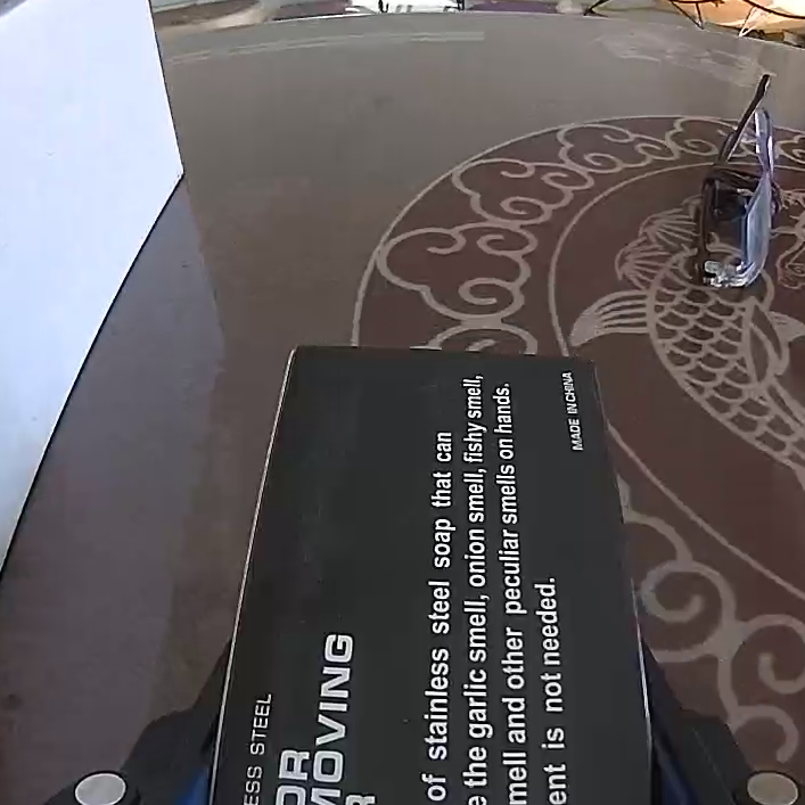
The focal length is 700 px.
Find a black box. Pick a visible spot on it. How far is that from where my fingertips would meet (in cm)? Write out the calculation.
Where the fingertips would meet: at (428, 659), depth ~ 13.1 cm
Black box: at (430, 762), depth ~ 8.4 cm
Forward = object depth - fingertip depth = 8.4 - 13.1 = -4.7 cm
Right of the fingertips ~ 0.0 cm
Down from the fingertips ~ 0.1 cm
Straight-line distance = sqrt(forward**2 + right**2 + down**2) = sqrt((-4.7)**2 + 0.0**2 + 0.1**2) = 4.7 cm
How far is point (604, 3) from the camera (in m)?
1.797
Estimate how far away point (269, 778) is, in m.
0.081
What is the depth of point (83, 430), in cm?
17.2
